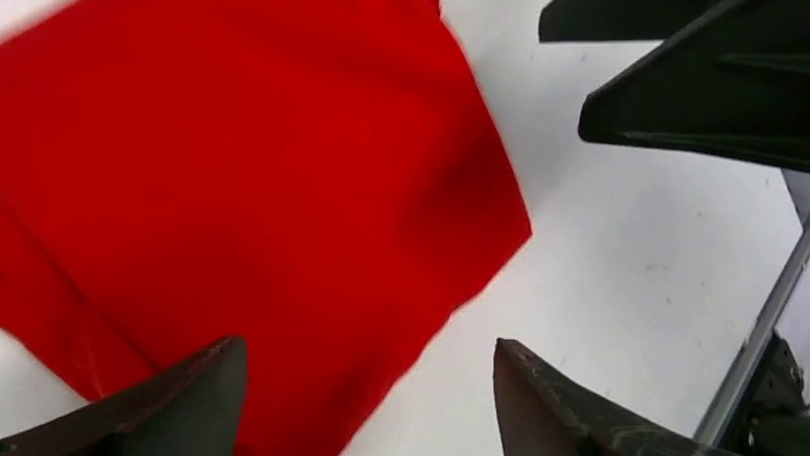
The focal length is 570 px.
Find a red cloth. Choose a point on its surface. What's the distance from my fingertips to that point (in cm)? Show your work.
Where the fingertips would meet: pixel (367, 351), depth ≈ 14.9 cm
Red cloth: pixel (243, 144), depth ≈ 21.4 cm
Forward = object depth − fingertip depth = 21.4 − 14.9 = 6.5 cm
Right of the fingertips ≈ -4.9 cm
Down from the fingertips ≈ -7.1 cm
Straight-line distance = √(forward² + right² + down²) = √(6.5² + (-4.9)² + (-7.1)²) = 10.8 cm
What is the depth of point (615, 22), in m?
0.218
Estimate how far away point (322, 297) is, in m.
0.231
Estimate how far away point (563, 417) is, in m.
0.091
